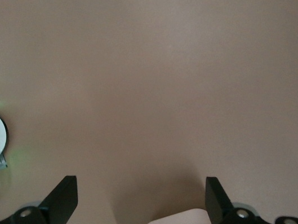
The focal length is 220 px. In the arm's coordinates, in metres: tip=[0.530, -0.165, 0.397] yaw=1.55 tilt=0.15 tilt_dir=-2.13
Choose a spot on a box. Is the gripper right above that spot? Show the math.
Box: at (176, 222)
Where the gripper would land: (172, 127)
Error right in the picture ≈ 0.010 m
Error up in the picture ≈ -0.207 m
Picture right, in the arm's axes = (cos(yaw), sin(yaw)) = (cos(1.55), sin(1.55)) = (0.021, 1.000)
Picture up, in the arm's axes = (-sin(yaw), cos(yaw)) = (-1.000, 0.021)
Move = error right · picture right + error up · picture up = 0.010 · (0.021, 1.000) + (-0.207) · (-1.000, 0.021) = (0.207, 0.006) m
New position = tip + move = (0.530, -0.165) + (0.207, 0.006) = (0.737, -0.159) m
Length of the move = √(0.207² + 0.006²) = 0.207 m
Lined up (within 0.02 m)? 0.207 ≥ 0.02, so no
